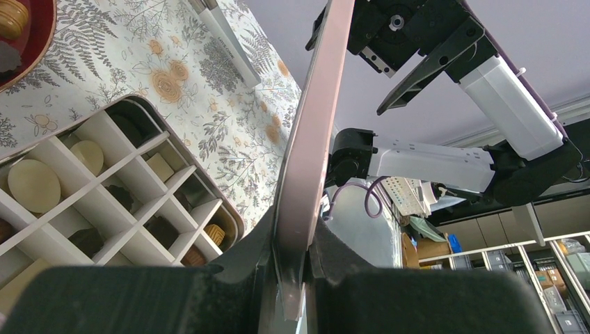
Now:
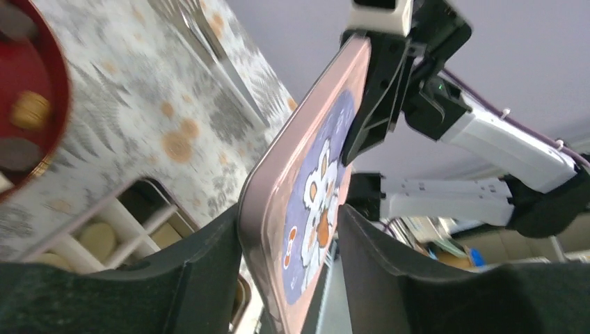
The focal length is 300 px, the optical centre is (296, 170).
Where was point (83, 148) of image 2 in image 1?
[66, 68]
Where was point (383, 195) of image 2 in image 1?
[375, 150]
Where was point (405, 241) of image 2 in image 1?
[389, 212]
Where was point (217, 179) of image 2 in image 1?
[208, 125]
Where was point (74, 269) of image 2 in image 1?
[61, 179]
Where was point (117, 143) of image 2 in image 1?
[104, 70]
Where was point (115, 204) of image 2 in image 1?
[105, 118]
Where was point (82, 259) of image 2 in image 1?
[71, 166]
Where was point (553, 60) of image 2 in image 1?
[538, 27]
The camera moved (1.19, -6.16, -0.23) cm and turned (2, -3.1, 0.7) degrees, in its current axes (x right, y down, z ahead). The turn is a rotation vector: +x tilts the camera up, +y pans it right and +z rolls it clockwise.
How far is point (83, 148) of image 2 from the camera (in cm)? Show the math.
In image 1: (66, 68)
Lens distortion: small
Without the rotation = (66, 68) rotated by (-2, 3.1, -0.7) degrees = (92, 86)
Disparity in y = 86 − 148 = -62 px
Pixels from centre = 86 − 170 = -84 px
Depth = (focal length × move down − pixels from centre × move ahead) ÷ disparity = (300 × (-6.16) − (-84) × (-0.23)) ÷ (-62) = (-1848 − 19.32) ÷ (-62) = -1867.32 ÷ (-62) = 30.1 cm
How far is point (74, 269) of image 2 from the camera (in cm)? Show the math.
In image 1: (61, 179)
Lens distortion: small
Without the rotation = (61, 179) rotated by (-2, 3.1, -0.7) degrees = (86, 192)
Disparity in y = 192 − 269 = -77 px
Pixels from centre = 192 − 170 = 22 px
Depth = (focal length × move down − pixels from centre × move ahead) ÷ disparity = (300 × (-6.16) − 22 × (-0.23)) ÷ (-77) = (-1848 − (-5.06)) ÷ (-77) = -1842.94 ÷ (-77) = 23.9 cm
